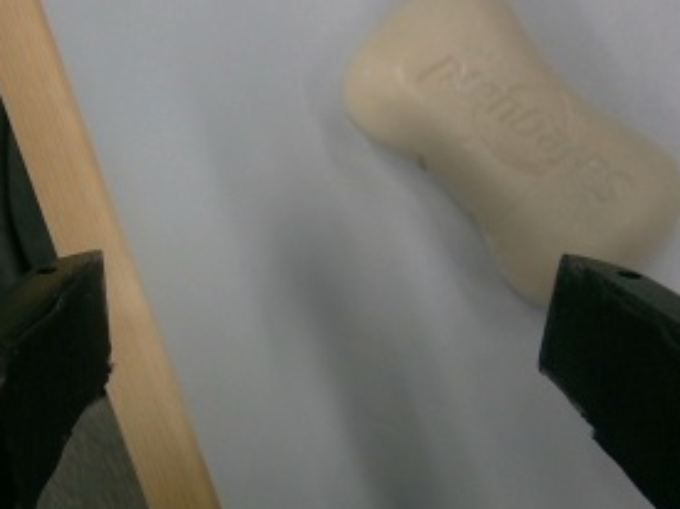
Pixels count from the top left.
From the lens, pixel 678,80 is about 6.8 inches away.
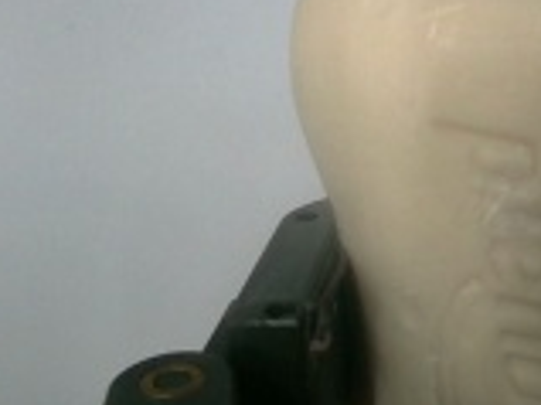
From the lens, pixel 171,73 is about 8.9 inches away.
